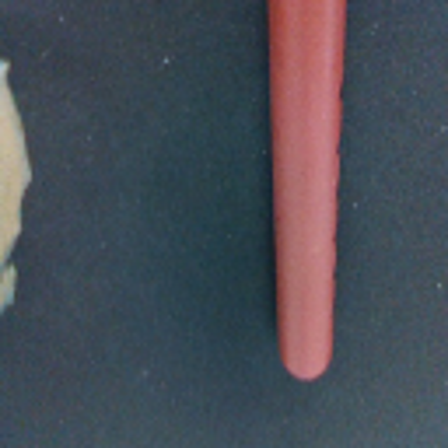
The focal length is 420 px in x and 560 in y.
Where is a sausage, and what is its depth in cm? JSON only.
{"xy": [306, 176], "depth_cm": 11.7}
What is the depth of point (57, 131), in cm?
12.8
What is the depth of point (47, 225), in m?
0.140
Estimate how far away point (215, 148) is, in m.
0.130
